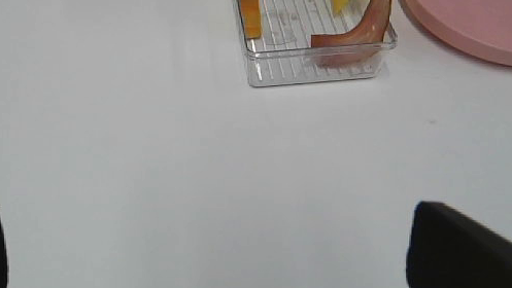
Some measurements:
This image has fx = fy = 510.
(1) What forward distance along the tool axis separates the fingertips from the meat strip at (371, 22), in mm?
Solution: 362mm
(2) Relative to the TCP, is the meat strip at (371, 22) off to the right? True or false?
Solution: True
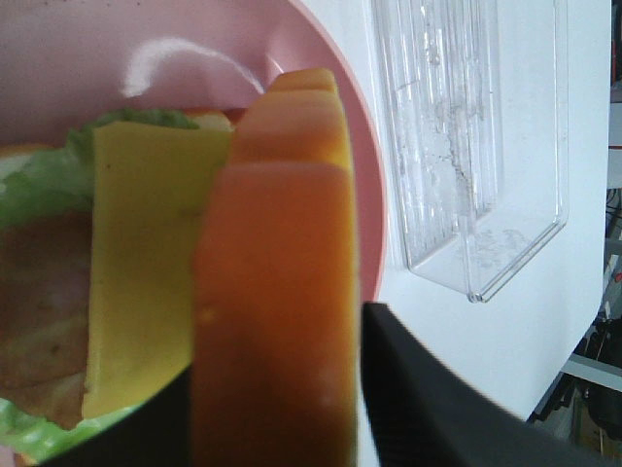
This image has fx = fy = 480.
(3) What forward distance along the tool axis separates the fingertips from the tray at (466, 146), in mm?
Solution: 227mm
(4) Relative to the TCP, is the cheese at (147, 244) off to the right? True or false?
Solution: False
